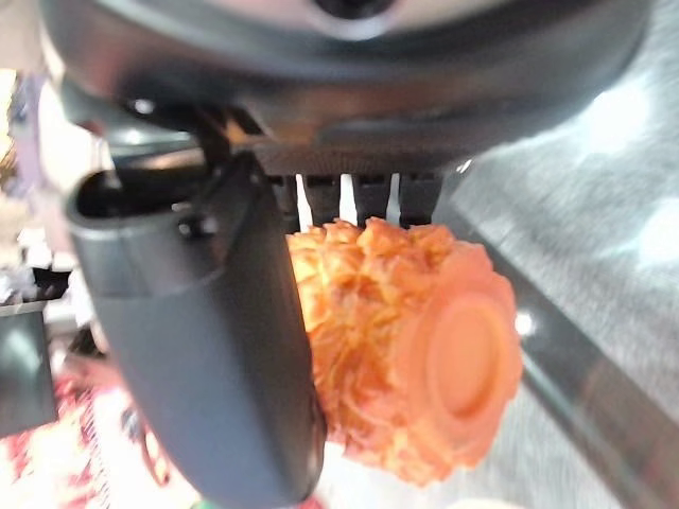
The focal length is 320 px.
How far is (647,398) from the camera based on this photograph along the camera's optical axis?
0.541 ft

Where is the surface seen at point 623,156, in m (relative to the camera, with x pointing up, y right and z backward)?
(0.054, 0.143, -0.160)

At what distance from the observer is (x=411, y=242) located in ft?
0.305

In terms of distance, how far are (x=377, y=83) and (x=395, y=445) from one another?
0.247 ft

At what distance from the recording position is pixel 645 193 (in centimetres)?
15.6

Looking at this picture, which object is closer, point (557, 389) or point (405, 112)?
point (405, 112)

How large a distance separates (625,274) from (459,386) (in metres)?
0.147

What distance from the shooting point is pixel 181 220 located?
0.040 m

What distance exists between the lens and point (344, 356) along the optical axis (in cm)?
7.7

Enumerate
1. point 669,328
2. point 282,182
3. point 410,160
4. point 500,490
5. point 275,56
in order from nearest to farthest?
point 275,56 < point 410,160 < point 282,182 < point 669,328 < point 500,490

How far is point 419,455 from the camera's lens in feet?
0.256

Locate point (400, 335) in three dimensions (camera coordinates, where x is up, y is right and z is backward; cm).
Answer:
(-1.6, 1.4, -7.3)

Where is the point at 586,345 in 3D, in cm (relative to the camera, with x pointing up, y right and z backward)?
(-4.6, 14.2, -18.4)

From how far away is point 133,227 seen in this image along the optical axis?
0.127ft

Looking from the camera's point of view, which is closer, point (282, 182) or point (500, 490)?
point (282, 182)

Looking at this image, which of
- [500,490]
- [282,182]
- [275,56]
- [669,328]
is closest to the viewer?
[275,56]

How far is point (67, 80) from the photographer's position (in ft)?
0.145

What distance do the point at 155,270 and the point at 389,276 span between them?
54 mm

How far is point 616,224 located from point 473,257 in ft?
0.432

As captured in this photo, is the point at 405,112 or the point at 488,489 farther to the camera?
the point at 488,489

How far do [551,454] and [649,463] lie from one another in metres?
0.052

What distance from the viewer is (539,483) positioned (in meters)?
0.215
